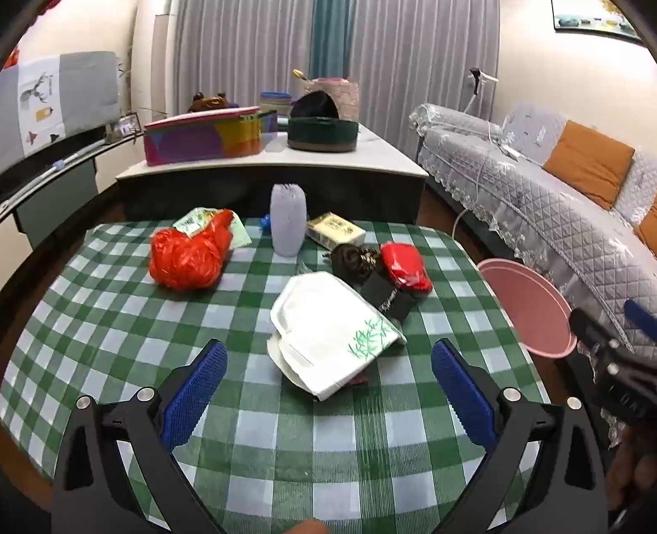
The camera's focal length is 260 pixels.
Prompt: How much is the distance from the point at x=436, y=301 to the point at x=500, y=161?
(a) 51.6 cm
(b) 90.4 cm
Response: b

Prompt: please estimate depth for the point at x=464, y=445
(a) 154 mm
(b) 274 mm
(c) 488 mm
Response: a

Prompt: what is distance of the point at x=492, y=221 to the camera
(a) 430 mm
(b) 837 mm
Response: b

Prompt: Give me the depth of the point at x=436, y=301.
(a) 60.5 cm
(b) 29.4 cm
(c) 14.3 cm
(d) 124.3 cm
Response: b

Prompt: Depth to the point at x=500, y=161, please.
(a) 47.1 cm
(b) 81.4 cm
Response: b

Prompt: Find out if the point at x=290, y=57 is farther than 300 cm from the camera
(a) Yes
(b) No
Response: b

